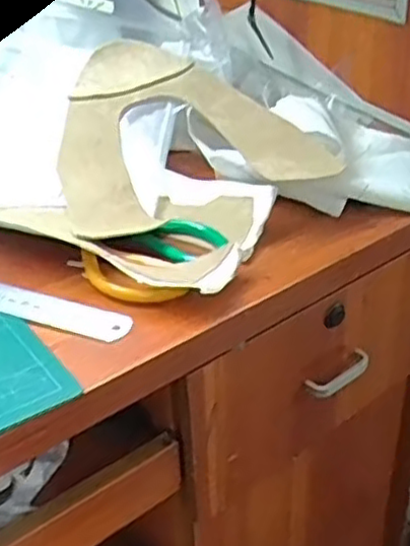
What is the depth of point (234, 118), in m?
0.608
